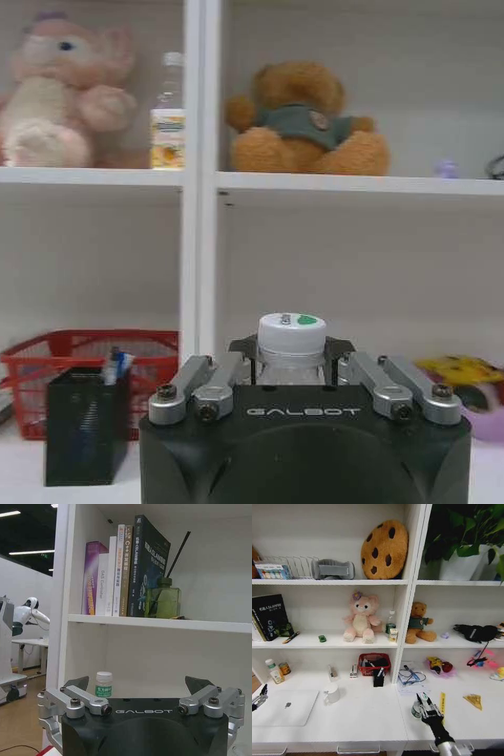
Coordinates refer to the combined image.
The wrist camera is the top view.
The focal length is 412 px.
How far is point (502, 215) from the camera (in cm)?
69.5
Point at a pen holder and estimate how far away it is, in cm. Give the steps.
Pixel: (85, 425)
Endpoints: (47, 426), (127, 426)
Apparent span = 127 − 47 = 80 px
Physical span ≈ 8.4 cm
Distance from the camera = focal length × physical span / apparent span = 412 × 8.4 / 80 = 43.3 cm
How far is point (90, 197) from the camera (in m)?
0.575
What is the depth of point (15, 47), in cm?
68.4
